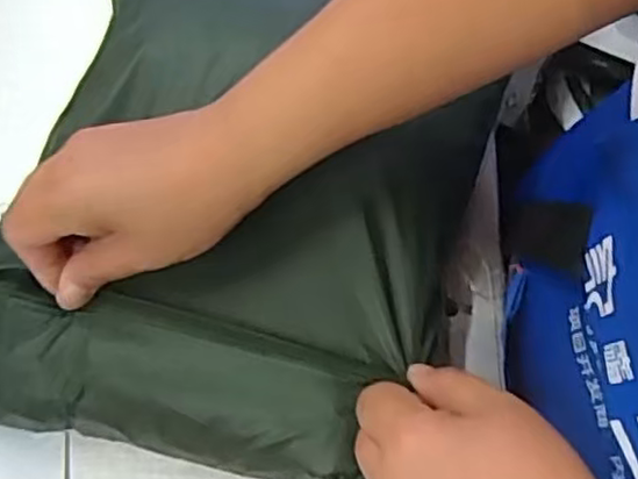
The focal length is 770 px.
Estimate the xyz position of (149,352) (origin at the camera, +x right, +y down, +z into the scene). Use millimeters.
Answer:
(-78, 52, 362)

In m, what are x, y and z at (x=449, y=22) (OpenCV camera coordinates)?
(0.051, -0.085, 0.299)

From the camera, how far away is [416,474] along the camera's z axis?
30.0 cm

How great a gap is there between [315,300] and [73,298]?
4.41 inches

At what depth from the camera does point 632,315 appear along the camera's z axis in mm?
230

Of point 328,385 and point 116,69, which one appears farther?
point 116,69

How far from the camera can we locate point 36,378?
0.37 meters

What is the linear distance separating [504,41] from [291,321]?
0.523 feet

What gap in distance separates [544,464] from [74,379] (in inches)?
8.29

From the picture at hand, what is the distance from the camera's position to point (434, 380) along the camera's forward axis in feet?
1.14

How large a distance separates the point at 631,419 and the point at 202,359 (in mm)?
191

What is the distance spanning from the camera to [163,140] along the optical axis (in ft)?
1.07

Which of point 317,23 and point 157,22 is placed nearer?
point 317,23

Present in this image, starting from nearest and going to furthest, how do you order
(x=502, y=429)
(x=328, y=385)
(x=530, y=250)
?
1. (x=502, y=429)
2. (x=328, y=385)
3. (x=530, y=250)

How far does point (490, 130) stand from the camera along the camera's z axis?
421mm

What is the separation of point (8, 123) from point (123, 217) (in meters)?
0.20

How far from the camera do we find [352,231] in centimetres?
37.7

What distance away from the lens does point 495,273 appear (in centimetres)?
44.1

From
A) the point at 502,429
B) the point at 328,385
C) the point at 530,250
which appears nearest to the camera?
the point at 502,429

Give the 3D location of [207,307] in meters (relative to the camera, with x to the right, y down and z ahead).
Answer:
(-0.053, 0.032, 0.368)

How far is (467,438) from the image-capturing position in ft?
1.00

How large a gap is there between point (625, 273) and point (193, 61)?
10.20 inches

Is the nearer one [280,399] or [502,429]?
[502,429]
